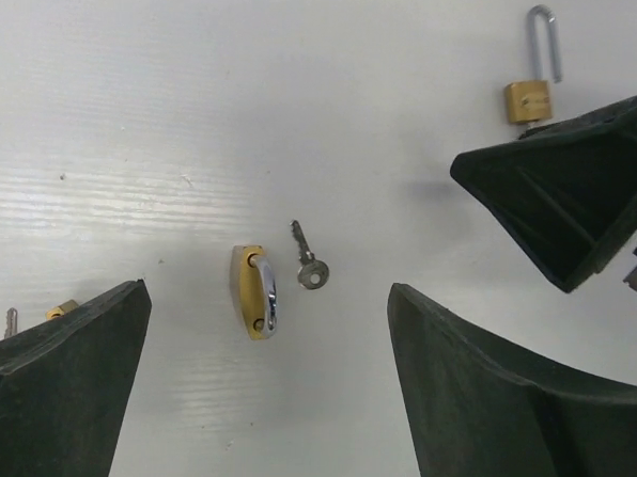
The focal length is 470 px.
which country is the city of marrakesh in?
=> marrakesh is in morocco.
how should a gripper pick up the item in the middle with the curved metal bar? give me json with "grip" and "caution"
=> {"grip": "close the fingers on both sides of the brass body", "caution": "hold it firmly since the smooth metal can slip, and don't knock the key beside it"}
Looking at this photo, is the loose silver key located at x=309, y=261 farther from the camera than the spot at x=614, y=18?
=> nope
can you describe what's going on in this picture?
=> a few brass-coloured padlocks and a silver key are spread out on a pale, lightly marked surface. dark gripper parts reach in from the sides, and one of them partly covers the things at the left edge.
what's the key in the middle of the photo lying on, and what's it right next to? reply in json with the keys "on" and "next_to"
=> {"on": "white tabletop", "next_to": "brass padlock"}
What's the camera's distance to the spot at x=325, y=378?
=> 28.1 cm
